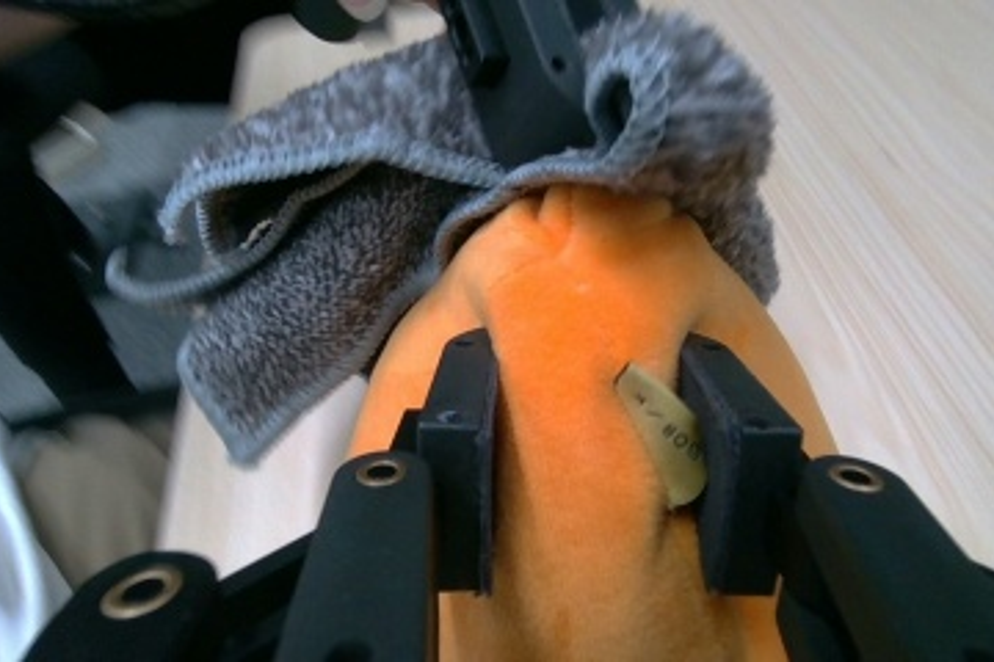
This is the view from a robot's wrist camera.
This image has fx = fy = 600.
Measured along its longest side, the small tan label at <661, 431> is about 1.8 cm.
From the viewpoint of this photo, the orange toy at <564, 528> is 7.6 cm away.
The scene depth at the small tan label at <661, 431> is 8.0 cm.
